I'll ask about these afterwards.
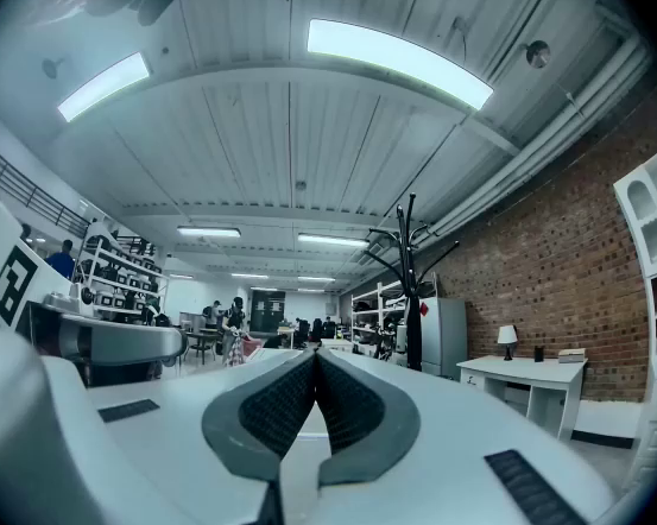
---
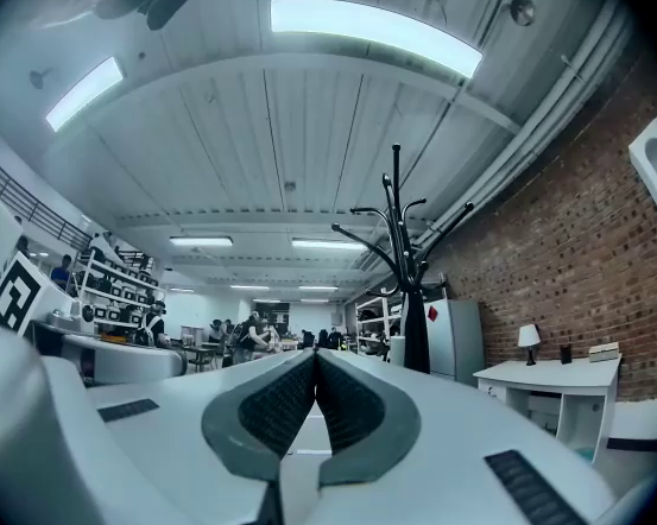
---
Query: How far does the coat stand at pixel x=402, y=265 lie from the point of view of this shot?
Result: 0.45 metres
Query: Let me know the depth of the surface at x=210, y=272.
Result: 4.34 metres
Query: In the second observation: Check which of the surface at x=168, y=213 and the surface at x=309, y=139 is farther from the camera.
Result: the surface at x=168, y=213
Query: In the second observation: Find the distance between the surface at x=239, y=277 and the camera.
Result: 4.57 metres
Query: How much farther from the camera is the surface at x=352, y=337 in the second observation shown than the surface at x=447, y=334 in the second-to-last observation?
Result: 3.05 metres
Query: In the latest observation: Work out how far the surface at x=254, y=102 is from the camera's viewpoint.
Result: 1.11 metres
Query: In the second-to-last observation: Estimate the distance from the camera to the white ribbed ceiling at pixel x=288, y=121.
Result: 1.36 metres
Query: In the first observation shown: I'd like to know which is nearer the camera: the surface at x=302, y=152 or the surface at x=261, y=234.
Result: the surface at x=302, y=152
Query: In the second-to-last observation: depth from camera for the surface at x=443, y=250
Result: 2.74 metres
